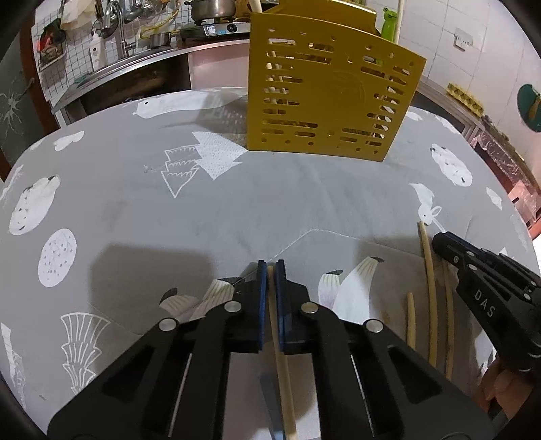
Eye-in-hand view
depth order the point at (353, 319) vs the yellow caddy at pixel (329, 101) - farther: The yellow caddy at pixel (329, 101)
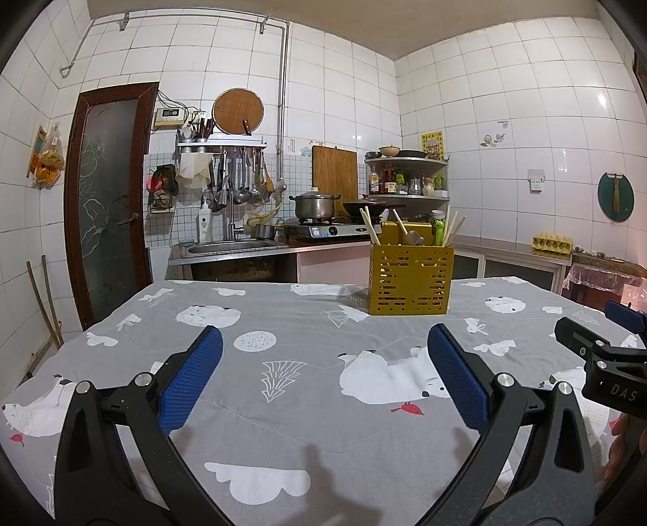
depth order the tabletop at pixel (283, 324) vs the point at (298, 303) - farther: The point at (298, 303)
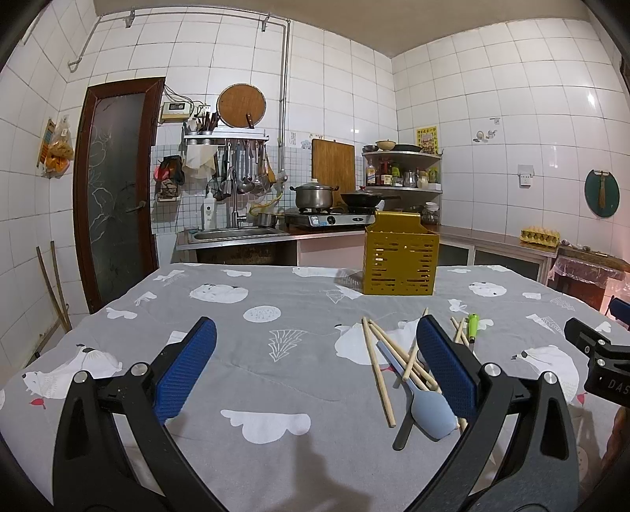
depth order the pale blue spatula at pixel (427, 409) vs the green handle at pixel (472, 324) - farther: The green handle
